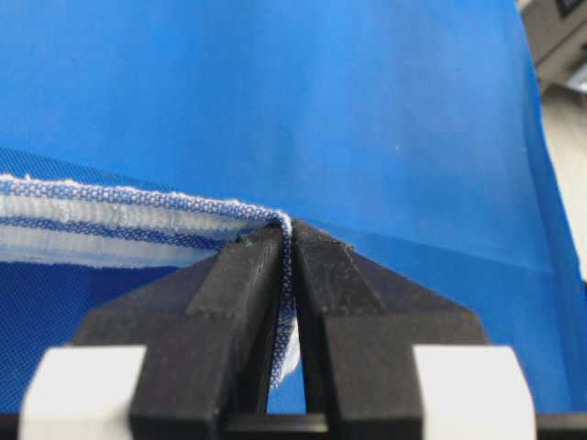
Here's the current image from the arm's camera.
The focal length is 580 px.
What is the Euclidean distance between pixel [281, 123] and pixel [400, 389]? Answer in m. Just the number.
0.267

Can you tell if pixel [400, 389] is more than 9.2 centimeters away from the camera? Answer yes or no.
no

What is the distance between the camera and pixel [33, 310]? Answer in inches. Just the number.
8.8

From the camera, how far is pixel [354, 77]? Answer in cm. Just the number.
35.9

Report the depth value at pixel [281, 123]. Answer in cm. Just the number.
32.3

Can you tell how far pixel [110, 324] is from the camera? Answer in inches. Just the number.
3.1

